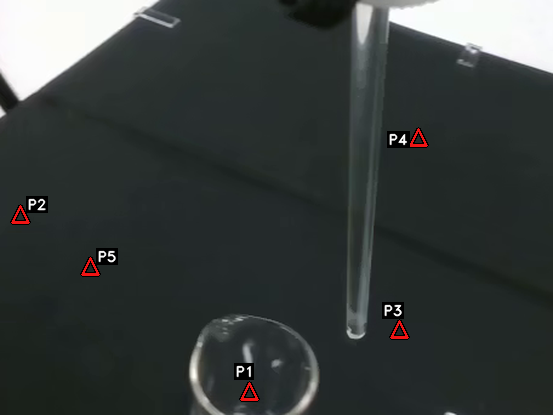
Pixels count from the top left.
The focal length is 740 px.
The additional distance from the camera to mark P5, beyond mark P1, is 0.105m.
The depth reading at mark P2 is 0.592m.
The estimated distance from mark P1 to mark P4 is 0.357m.
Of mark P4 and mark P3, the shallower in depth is mark P3.
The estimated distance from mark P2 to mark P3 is 0.309m.
